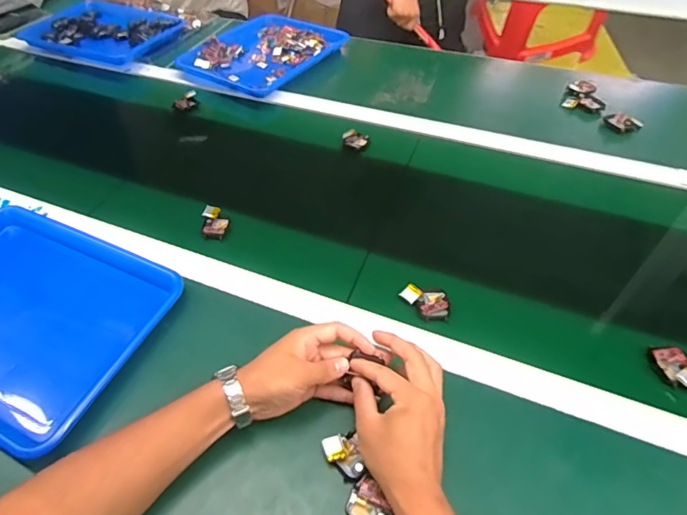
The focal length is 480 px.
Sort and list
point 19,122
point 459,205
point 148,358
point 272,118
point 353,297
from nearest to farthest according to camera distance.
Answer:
point 148,358
point 353,297
point 459,205
point 272,118
point 19,122

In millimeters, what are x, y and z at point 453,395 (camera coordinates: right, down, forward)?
(111, 142, 514)

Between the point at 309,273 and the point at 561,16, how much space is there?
2.187 m

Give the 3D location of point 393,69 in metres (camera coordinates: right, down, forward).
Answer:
(0.096, -0.378, 0.965)

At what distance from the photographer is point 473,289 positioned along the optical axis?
2.048 ft

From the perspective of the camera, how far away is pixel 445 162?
787 mm

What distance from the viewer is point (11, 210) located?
0.619 m

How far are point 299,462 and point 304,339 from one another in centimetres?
11.6

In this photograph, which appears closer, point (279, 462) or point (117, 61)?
point (279, 462)

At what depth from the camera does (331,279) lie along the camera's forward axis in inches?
24.20

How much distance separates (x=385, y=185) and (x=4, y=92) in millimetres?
1123

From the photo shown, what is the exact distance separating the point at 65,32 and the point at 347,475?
1.064m

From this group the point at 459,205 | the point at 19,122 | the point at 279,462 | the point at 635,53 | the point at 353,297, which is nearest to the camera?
the point at 279,462

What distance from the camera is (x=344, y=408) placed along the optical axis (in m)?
0.494

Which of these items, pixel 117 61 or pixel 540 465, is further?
pixel 117 61

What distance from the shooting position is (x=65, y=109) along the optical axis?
4.495 feet

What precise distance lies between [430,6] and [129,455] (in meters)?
1.413

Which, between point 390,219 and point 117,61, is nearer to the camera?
point 390,219

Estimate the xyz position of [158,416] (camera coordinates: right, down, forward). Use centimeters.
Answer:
(-16.8, 14.4, 41.8)

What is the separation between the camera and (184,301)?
55.5 cm

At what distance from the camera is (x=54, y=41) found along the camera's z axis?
96.2 centimetres

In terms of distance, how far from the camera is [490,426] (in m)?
0.496

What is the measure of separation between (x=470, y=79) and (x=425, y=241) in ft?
1.233
